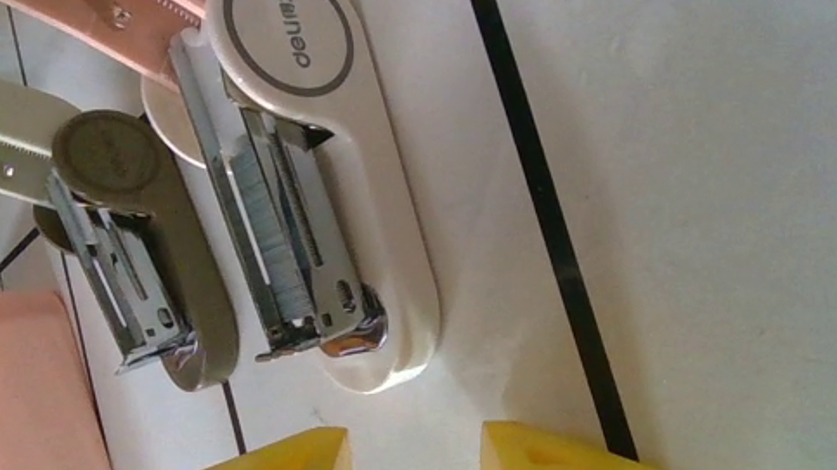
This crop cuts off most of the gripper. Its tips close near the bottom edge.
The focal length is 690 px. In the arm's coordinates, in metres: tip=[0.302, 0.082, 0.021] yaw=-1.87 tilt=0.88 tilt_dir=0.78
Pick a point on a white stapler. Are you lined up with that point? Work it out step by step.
White stapler: pixel (321, 217)
Where the gripper would land if lowered vertically: (473, 433)
Error right in the image ≈ -0.014 m
Error up in the image ≈ 0.032 m
Image right, in the arm's axes = (cos(yaw), sin(yaw)) = (cos(-1.87), sin(-1.87)) = (-0.295, -0.956)
Image up, in the arm's axes = (-sin(yaw), cos(yaw)) = (0.956, -0.295)
Move = error right * image right + error up * image up = -0.014 * (-0.295, -0.956) + 0.032 * (0.956, -0.295) = (0.035, 0.004) m
Goal = tip + move = (0.302, 0.082) + (0.035, 0.004) = (0.337, 0.086) m
Distance to move = sqrt(0.035^2 + 0.004^2) = 0.035 m
Lined up (within 0.02 m)? 0.035 >= 0.02, so no
